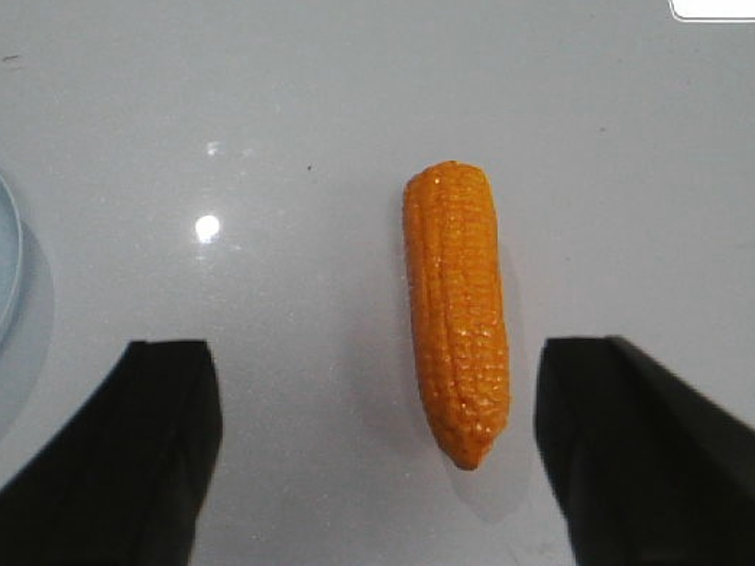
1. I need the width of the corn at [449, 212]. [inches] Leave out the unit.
1.5
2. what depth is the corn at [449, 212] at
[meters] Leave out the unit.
0.318
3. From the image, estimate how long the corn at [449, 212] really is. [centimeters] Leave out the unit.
13.3
